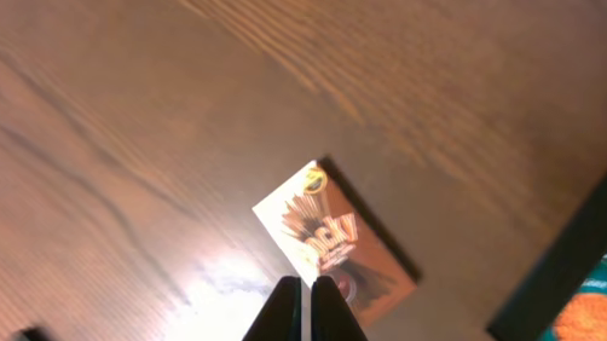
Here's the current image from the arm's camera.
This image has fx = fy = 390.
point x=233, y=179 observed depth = 41cm
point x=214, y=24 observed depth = 44cm
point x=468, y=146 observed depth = 38cm
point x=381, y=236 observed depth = 38cm
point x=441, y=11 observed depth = 40cm
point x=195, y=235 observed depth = 41cm
